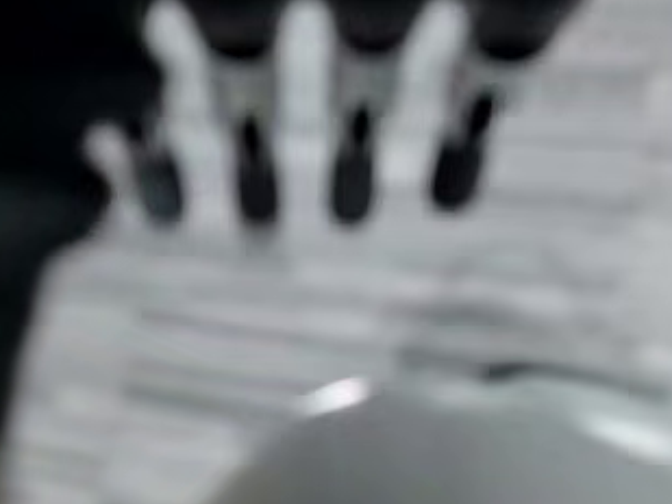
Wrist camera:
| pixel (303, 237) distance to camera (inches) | 21.7 |
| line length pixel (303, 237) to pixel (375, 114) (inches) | 16.9 |
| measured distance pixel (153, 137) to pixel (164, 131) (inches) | 0.2 |
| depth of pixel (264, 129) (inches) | 4.8 |
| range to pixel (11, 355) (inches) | 4.8 |
